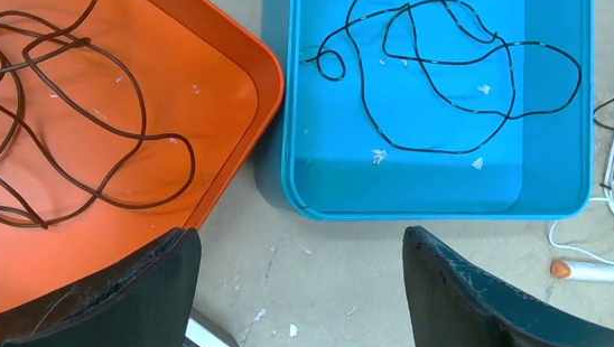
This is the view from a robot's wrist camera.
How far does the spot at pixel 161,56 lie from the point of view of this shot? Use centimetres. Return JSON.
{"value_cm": 24.8}

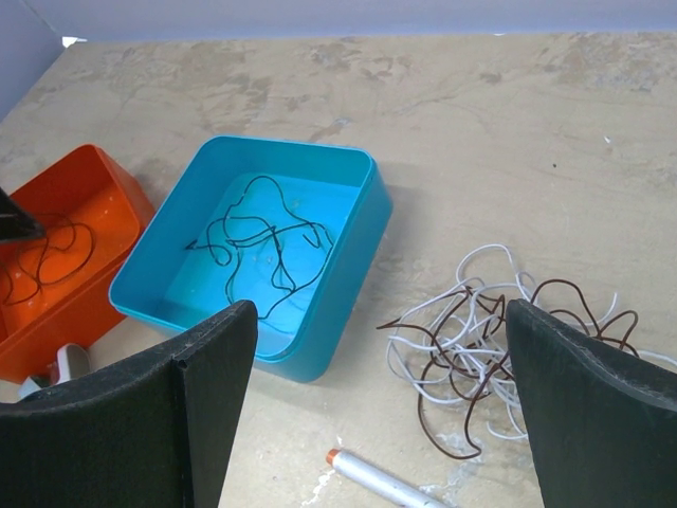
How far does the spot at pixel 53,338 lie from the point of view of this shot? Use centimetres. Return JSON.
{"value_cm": 42.0}

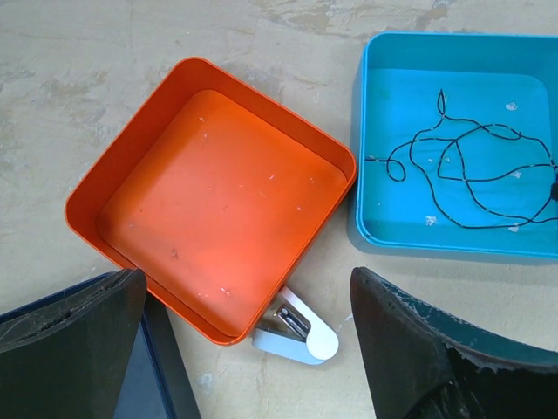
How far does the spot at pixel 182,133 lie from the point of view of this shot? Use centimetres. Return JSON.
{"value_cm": 36.9}

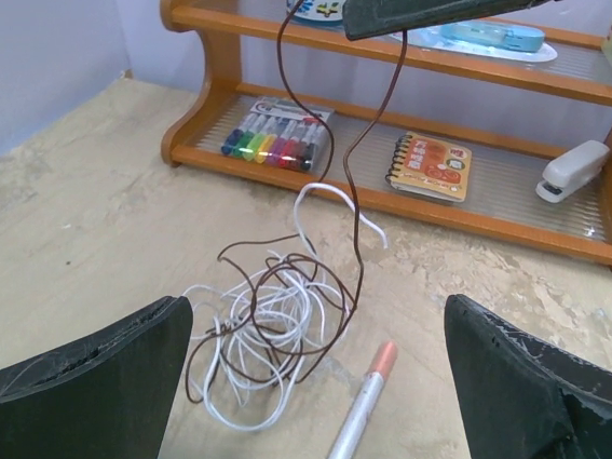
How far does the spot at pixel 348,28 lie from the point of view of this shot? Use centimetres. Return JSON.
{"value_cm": 17.3}

